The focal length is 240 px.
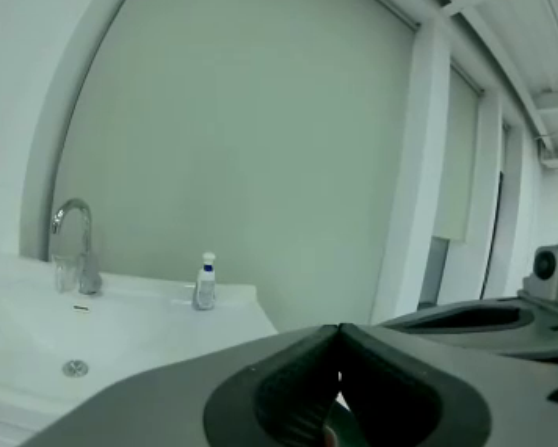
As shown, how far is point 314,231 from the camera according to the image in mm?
1024

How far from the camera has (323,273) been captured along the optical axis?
106.8 cm

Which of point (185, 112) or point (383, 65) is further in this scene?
point (383, 65)

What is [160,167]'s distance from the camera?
2.597 feet

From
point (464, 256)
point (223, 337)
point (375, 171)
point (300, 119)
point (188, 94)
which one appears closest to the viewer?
point (223, 337)

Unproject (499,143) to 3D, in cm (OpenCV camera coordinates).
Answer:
(173.8, -66.0, 131.4)

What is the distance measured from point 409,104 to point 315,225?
921mm

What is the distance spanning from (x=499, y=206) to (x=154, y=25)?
3.047 metres

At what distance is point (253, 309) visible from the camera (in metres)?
0.706

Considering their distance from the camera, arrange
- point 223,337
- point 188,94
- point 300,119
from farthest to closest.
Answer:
point 300,119, point 188,94, point 223,337

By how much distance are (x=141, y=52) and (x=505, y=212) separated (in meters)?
3.061

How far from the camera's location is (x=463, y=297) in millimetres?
1490

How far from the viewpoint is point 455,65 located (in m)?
1.246

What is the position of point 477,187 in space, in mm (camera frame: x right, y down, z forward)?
(1575, -292, 1455)

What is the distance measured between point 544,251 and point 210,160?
89.4 centimetres

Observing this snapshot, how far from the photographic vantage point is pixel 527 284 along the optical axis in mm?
86

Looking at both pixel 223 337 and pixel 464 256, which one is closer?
pixel 223 337

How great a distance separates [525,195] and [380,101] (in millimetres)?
2268

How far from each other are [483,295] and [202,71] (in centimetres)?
298.6

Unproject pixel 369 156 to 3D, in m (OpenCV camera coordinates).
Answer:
(0.438, -0.340, 1.080)

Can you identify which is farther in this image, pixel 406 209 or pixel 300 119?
pixel 406 209

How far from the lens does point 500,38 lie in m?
1.004

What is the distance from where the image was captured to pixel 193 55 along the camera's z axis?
2.508 feet
